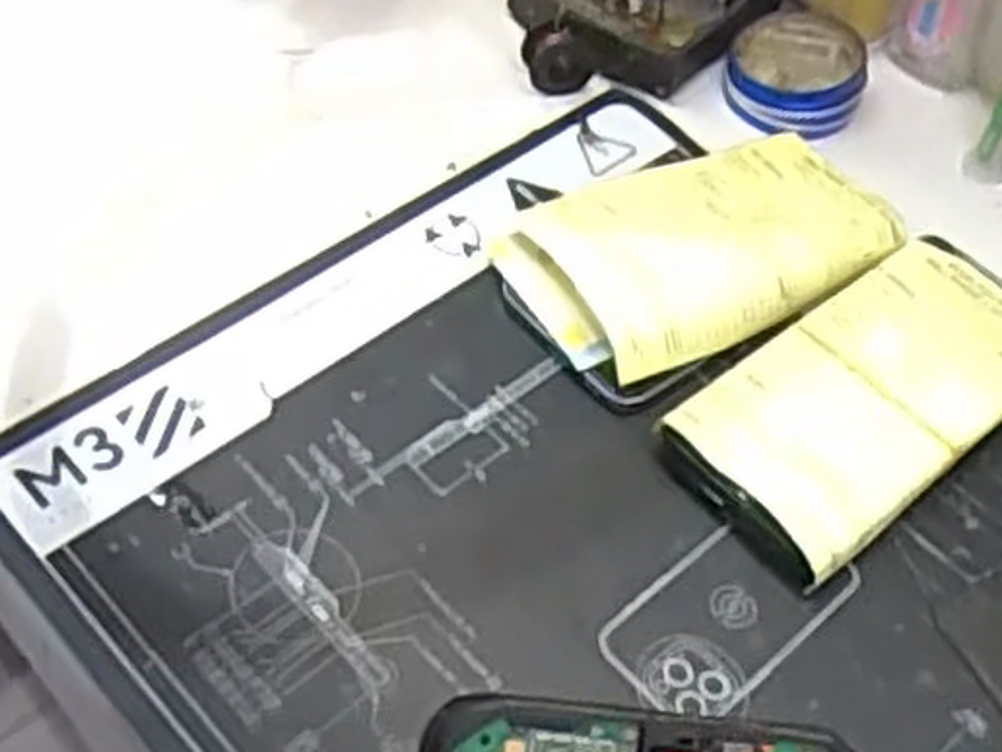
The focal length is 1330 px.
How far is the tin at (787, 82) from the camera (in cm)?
62.0
